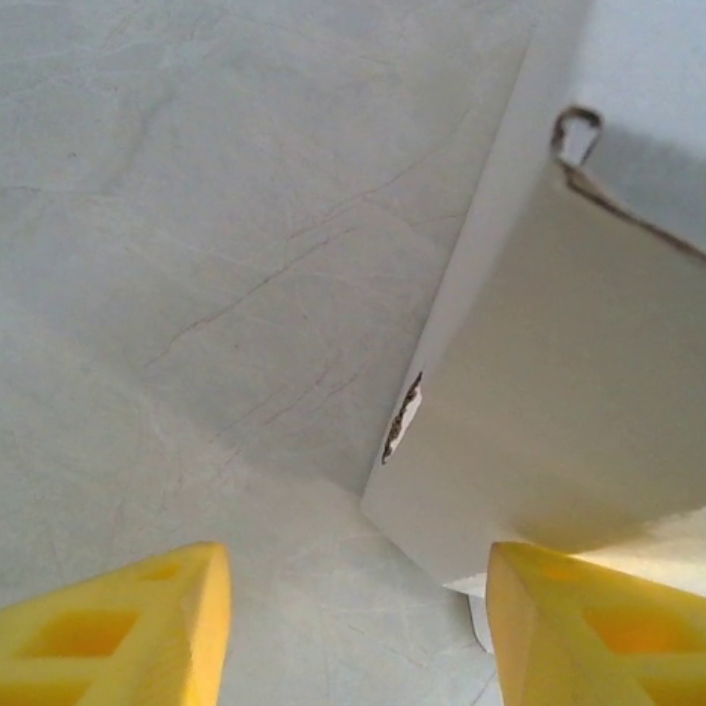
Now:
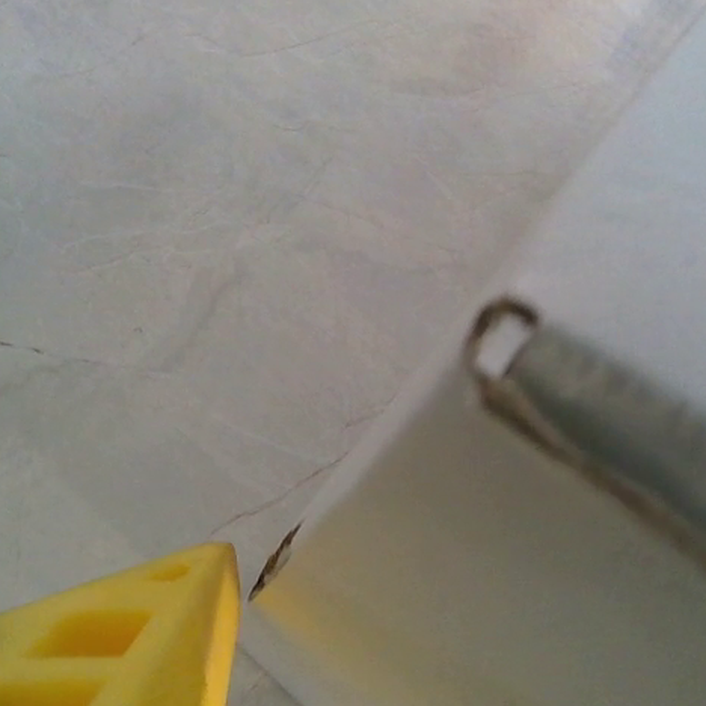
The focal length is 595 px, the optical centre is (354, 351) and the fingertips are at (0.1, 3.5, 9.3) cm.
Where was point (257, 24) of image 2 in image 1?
out of view
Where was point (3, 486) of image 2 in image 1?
out of view
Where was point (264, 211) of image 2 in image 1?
[186, 27]
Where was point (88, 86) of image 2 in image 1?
out of view
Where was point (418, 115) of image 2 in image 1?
out of view
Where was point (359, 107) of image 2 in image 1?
out of view
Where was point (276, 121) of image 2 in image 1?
out of view
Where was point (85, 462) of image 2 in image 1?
[40, 283]
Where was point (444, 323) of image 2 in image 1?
[382, 136]
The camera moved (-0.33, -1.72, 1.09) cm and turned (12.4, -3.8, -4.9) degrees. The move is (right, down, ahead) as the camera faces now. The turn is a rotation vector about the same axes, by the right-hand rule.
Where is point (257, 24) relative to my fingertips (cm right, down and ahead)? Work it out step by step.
In image 1: out of view, so can't triangulate
Depth by eye ≈ 23.6 cm
Right of the camera = (x - centre x) × depth / focal length = (257 - 354) × 23.6 / 595 = -3.8 cm
Down from the camera = (y - centre y) × depth / focal length = (24 - 351) × 23.6 / 595 = -13.0 cm
Offset = (right, down, depth) - fingertips = (-3.8, -13.0, 23.6) - (0.1, 3.5, 9.3) = (-3.9, -16.5, 14.3) cm
Between the fingers? no
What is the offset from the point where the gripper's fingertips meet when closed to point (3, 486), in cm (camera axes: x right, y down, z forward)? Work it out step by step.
In image 1: out of view, so can't triangulate
Depth by eye ≈ 13.3 cm
Right of the camera ≈ -8.0 cm
Down from the camera ≈ 3.0 cm
Offset = (right, down, depth) - fingertips = (-8.0, 3.0, 13.3) - (0.1, 3.5, 9.3) = (-8.1, -0.5, 4.0) cm
Between the fingers? no
